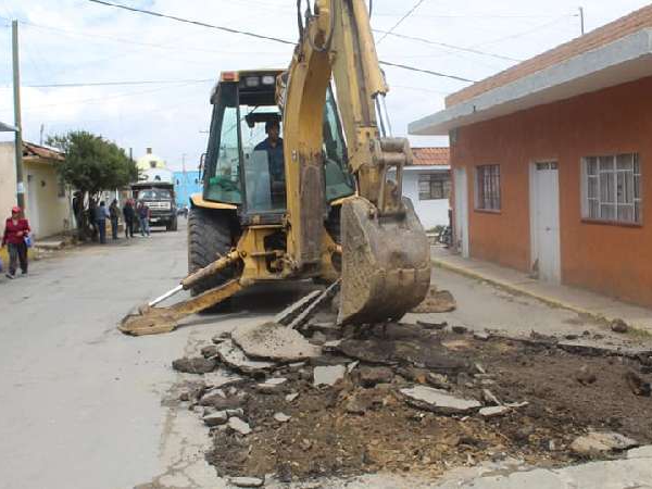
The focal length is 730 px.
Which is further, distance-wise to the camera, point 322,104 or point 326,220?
point 326,220

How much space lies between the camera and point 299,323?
749cm

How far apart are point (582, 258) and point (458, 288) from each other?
2.18m

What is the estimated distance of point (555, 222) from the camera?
11.8m

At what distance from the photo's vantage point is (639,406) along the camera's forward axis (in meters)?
5.17

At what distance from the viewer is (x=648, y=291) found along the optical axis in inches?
361

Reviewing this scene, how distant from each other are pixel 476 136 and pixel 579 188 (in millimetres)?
4807

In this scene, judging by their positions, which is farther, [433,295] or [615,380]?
[433,295]

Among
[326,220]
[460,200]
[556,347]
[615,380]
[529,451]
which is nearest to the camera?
[529,451]

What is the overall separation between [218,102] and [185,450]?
596 cm

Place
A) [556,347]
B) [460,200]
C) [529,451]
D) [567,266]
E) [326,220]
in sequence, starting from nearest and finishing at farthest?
1. [529,451]
2. [556,347]
3. [326,220]
4. [567,266]
5. [460,200]

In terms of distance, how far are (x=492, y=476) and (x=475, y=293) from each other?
742cm

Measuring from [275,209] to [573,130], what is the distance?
4765 mm

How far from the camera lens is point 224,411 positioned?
5.45 metres

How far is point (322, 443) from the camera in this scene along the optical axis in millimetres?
4703

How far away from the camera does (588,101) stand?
10406 mm

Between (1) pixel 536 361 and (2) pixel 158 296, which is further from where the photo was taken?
(2) pixel 158 296

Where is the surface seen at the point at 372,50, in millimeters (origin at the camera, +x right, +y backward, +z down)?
(388, -6168, -1632)

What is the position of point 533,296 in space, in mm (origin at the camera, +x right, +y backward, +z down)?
(3041, -10774, 758)

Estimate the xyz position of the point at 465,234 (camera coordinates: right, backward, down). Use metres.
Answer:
(3.15, -16.53, -0.23)

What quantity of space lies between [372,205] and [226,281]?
4.15 meters

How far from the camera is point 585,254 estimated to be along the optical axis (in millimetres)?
10766

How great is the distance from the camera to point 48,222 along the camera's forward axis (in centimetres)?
3095
